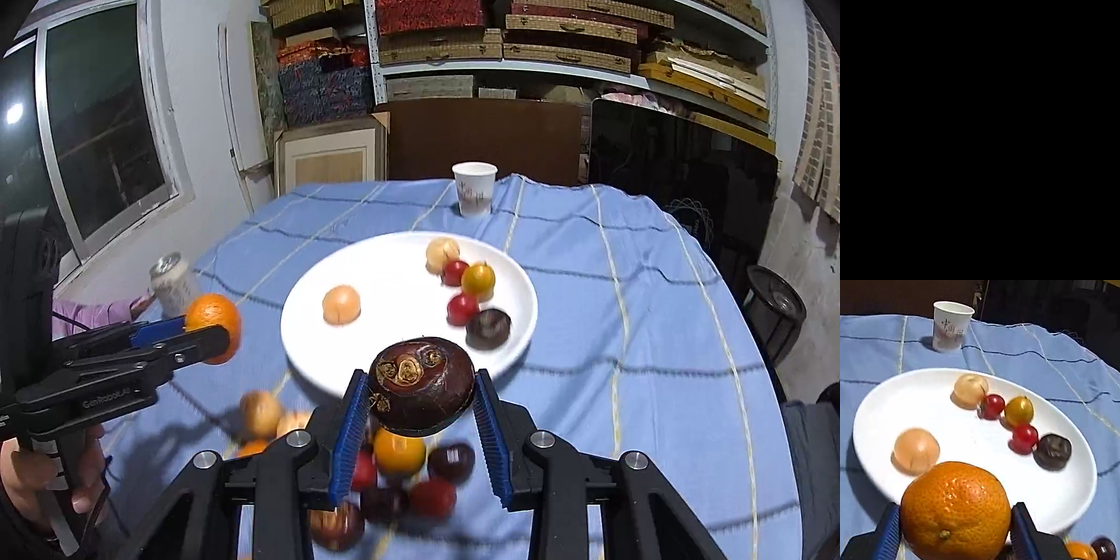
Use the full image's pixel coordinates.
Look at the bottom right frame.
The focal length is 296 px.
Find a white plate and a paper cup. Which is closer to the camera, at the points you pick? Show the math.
White plate: at (911, 409), depth ≈ 34.1 cm
Paper cup: at (952, 325), depth ≈ 47.8 cm
Depths: 34.1 < 47.8
Closer: white plate
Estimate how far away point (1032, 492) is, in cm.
28.6
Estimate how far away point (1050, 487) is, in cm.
29.4
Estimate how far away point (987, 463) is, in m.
0.31
